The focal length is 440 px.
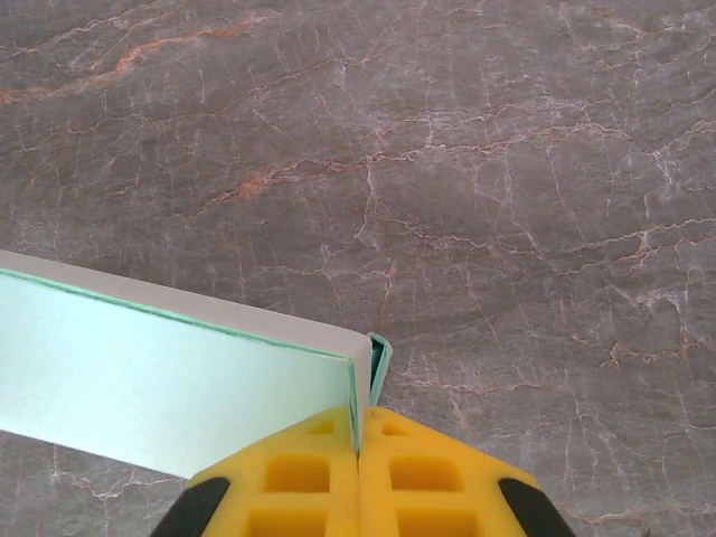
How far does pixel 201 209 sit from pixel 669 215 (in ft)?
0.771

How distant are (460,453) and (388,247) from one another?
0.497 ft

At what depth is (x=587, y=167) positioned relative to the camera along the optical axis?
22.1 cm

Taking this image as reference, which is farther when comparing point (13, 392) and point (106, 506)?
point (106, 506)

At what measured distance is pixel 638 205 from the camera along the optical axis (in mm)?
214

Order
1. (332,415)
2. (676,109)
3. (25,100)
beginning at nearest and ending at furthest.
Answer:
1. (332,415)
2. (676,109)
3. (25,100)

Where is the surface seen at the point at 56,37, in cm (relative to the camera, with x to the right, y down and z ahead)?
(-18.3, -13.6, 25.9)

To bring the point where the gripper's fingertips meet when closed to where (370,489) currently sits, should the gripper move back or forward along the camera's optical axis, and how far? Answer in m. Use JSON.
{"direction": "back", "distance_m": 0.032}

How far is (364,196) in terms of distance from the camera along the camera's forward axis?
0.224 m

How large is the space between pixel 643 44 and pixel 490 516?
0.891 feet

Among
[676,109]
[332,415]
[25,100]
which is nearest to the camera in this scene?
[332,415]

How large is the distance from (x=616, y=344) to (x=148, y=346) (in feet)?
0.641

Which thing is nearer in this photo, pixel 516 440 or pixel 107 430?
pixel 107 430

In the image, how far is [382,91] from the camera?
23.8cm

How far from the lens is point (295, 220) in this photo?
22.3 centimetres

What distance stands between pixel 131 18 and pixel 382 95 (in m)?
0.160

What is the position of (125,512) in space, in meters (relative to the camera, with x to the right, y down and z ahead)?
(-0.107, 0.112, 0.196)

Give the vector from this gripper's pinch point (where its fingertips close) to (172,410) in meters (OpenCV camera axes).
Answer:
(-0.043, -0.002, 0.005)

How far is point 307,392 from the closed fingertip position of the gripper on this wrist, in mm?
15

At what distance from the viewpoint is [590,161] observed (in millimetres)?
221

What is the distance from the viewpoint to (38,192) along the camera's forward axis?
9.27 inches

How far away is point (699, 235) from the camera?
20.9cm

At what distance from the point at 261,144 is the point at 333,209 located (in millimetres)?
55

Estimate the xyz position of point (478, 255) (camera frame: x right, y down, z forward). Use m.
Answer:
(0.056, -0.005, 0.213)

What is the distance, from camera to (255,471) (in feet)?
0.216

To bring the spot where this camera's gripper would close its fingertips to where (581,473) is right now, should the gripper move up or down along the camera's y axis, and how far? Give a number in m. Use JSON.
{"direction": "down", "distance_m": 0.056}

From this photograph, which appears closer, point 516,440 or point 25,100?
point 516,440
